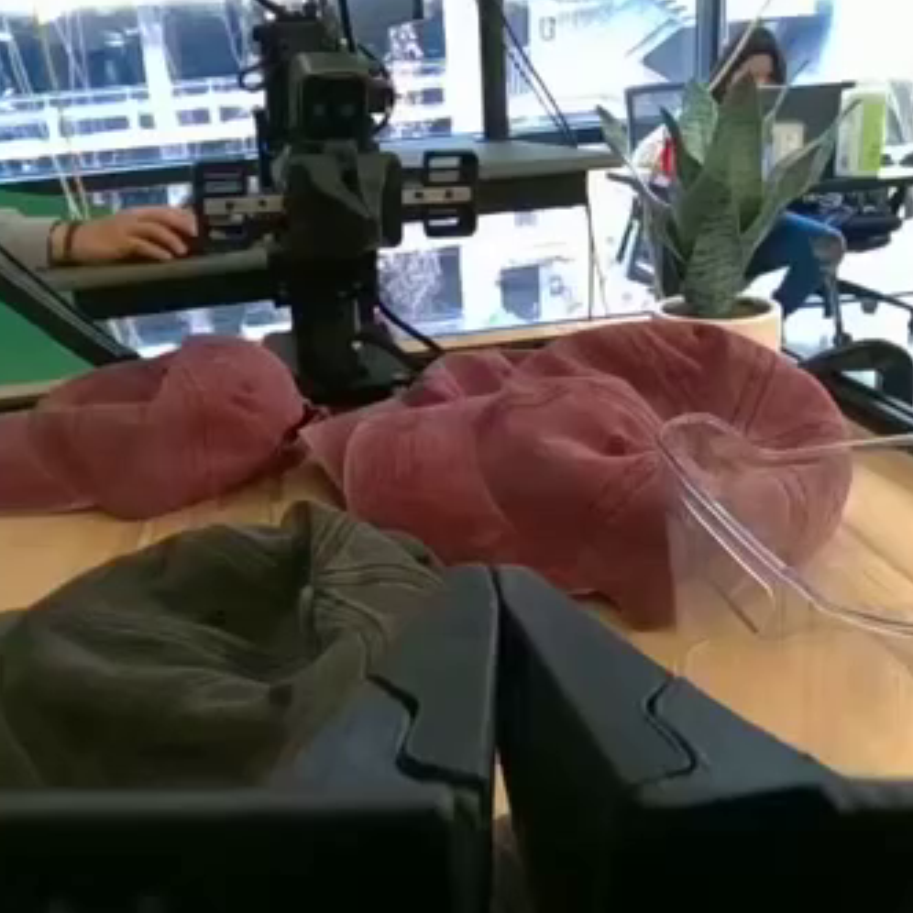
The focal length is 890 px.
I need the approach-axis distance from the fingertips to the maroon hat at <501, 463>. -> 330 mm
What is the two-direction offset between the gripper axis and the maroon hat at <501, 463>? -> 32 mm right, then 114 mm down
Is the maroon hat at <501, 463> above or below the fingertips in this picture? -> above
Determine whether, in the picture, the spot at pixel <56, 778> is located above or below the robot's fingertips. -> below
